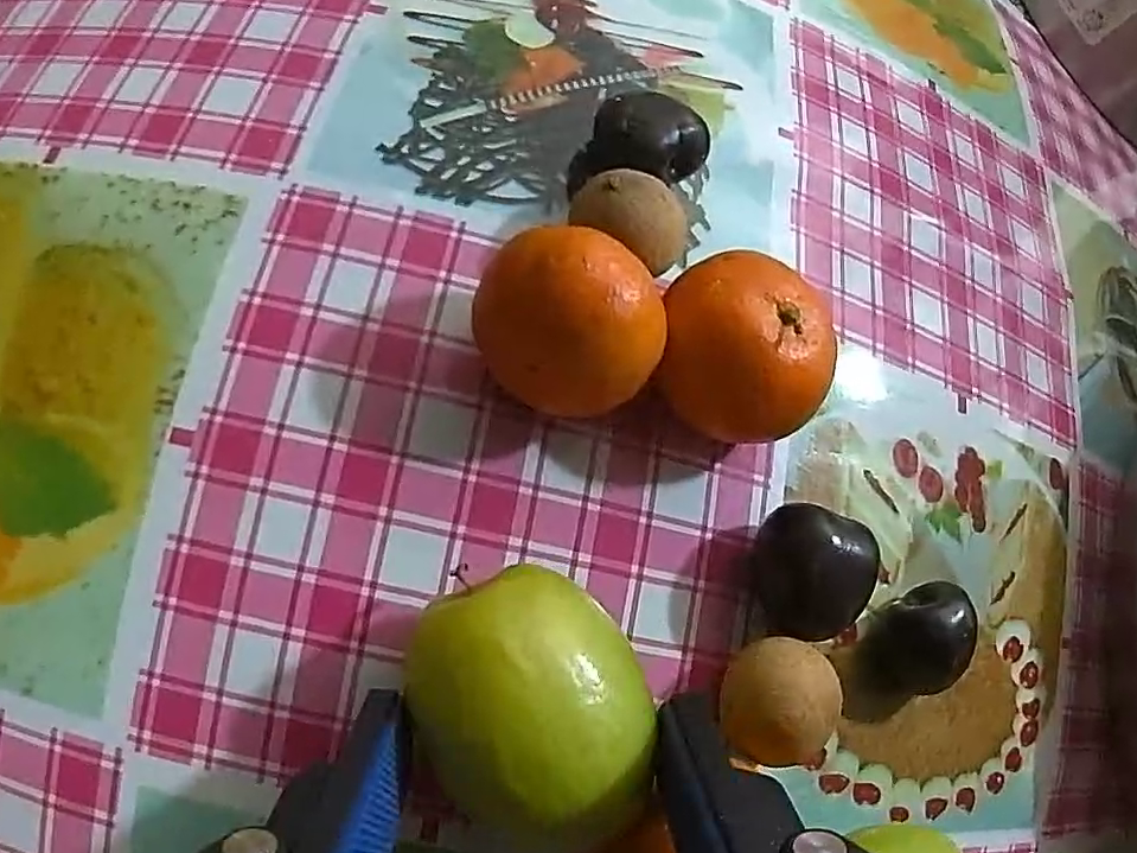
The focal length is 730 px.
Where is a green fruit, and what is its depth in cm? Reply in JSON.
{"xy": [528, 696], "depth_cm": 10.5}
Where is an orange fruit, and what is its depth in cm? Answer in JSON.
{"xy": [568, 311], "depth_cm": 12.1}
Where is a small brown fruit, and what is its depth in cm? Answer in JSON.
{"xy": [627, 204], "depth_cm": 13.8}
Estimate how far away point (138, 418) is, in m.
0.131
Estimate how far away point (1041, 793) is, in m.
0.169
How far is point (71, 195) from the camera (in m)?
0.133
